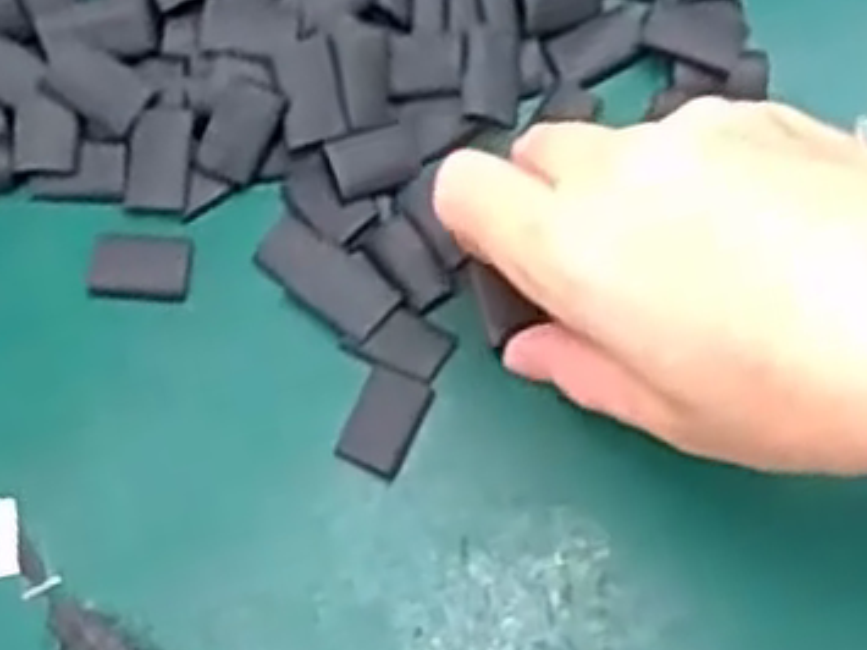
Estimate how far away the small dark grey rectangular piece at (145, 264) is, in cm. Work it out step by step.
Edge pixels: (88, 264), (191, 270)
Real size ≈ 2.6 cm
Size in pixels = √((191 − 88)² + (270 − 264)²) = 103 px
Focal length ≈ 1570 px
Depth = focal length × real size / size in pixels = 1570 × 2.6 / 103 = 39.6 cm
